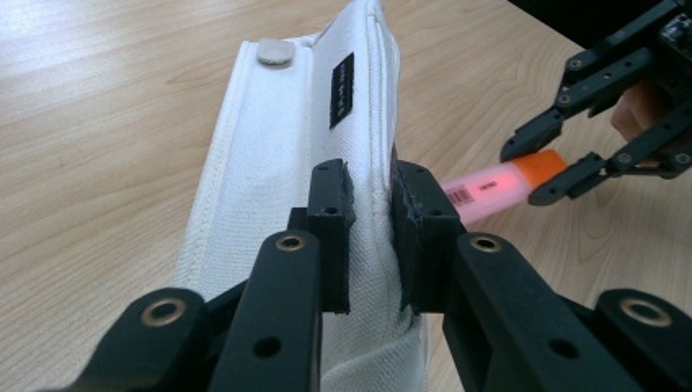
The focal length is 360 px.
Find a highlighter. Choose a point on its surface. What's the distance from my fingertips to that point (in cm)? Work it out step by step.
Where the fingertips would meet: pixel (377, 202), depth ≈ 11.2 cm
Highlighter: pixel (492, 187), depth ≈ 19.3 cm
Forward = object depth - fingertip depth = 19.3 - 11.2 = 8.1 cm
Right of the fingertips ≈ 7.0 cm
Down from the fingertips ≈ -0.7 cm
Total distance = √(forward² + right² + down²) = √(8.1² + 7.0² + (-0.7)²) = 10.7 cm
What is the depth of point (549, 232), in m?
0.25
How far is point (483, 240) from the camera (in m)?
0.08
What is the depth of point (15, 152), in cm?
18.2
